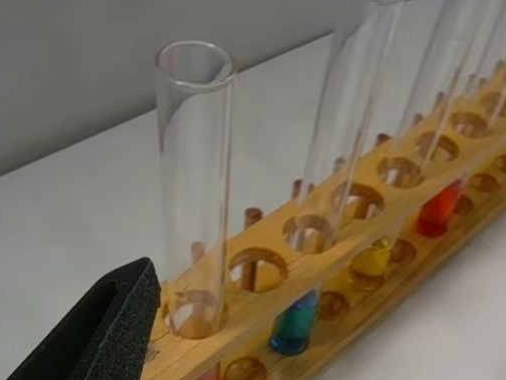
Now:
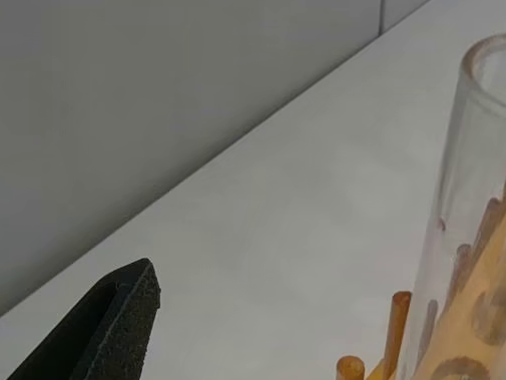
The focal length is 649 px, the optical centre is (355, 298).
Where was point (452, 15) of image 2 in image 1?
[424, 16]
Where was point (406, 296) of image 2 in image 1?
[256, 211]
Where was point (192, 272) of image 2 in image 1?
[138, 180]
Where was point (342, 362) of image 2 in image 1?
[194, 243]
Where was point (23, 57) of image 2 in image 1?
out of view
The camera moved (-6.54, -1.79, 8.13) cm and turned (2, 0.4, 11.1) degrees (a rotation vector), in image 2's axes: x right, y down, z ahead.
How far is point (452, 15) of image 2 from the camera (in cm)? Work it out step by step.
Same point in image 1: (424, 16)
Lens distortion: small
With the camera's turn undone = (424, 16) rotated by (-2, -0.4, -11.1) degrees = (366, 35)
Disparity in x = 366 − 452 = -86 px
Pixels from centre = 366 − 355 = 11 px
Depth = (focal length × move right − pixels from centre × move ahead) ÷ disparity = (649 × (-6.54) − 11 × 8.13) ÷ (-86) = (-4244.46 − 89.43) ÷ (-86) = -4333.89 ÷ (-86) = 50.4 cm
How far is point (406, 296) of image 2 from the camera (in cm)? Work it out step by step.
Same point in image 1: (256, 211)
Lens distortion: small
With the camera's turn undone = (256, 211) rotated by (-2, -0.4, -11.1) degrees = (239, 255)
Disparity in x = 239 − 406 = -167 px
Pixels from centre = 239 − 355 = -116 px
Depth = (focal length × move right − pixels from centre × move ahead) ÷ disparity = (649 × (-6.54) − (-116) × 8.13) ÷ (-167) = (-4244.46 − (-943.08)) ÷ (-167) = -3301.38 ÷ (-167) = 19.8 cm
